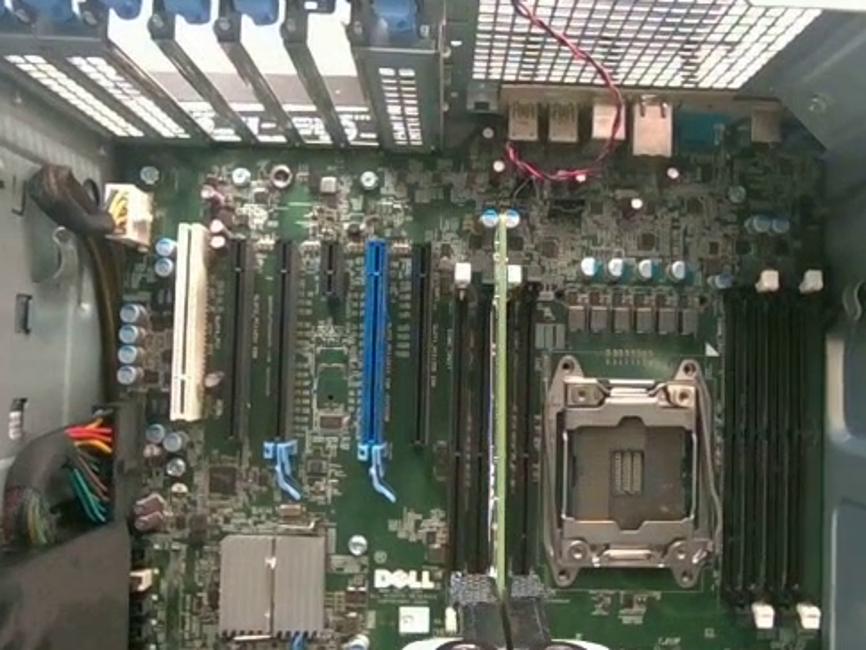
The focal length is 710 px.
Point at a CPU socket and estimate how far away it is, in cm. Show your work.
Pixel: (630, 500)
Edge pixels: (628, 565), (631, 379)
Apparent size = √((631 - 628)² + (565 - 379)²) = 186 px
Actual size ≈ 8.3 cm
Depth = focal length × actual size / apparent size = 710 × 8.3 / 186 = 31.7 cm
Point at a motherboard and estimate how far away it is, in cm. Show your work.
Pixel: (387, 353)
Edge pixels: (148, 437), (820, 411)
Apparent size = √((820 - 148)² + (437 - 411)²) = 673 px
Actual size ≈ 30.4 cm
Depth = focal length × actual size / apparent size = 710 × 30.4 / 673 = 32.1 cm
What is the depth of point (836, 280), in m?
0.318
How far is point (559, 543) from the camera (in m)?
0.315
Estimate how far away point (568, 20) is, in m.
0.235
